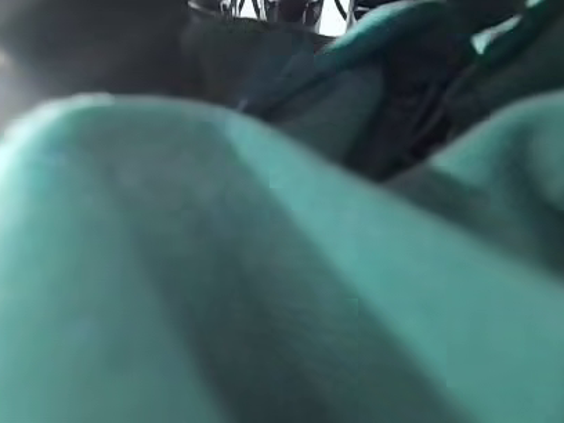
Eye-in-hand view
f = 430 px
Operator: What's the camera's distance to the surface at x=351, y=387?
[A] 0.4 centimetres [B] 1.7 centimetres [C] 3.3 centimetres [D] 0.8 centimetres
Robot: [C]
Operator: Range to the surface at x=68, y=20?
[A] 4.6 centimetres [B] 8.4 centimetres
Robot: [A]
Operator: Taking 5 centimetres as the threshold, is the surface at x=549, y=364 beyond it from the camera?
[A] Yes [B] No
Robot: [B]
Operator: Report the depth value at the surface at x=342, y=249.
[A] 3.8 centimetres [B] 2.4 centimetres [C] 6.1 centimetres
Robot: [A]
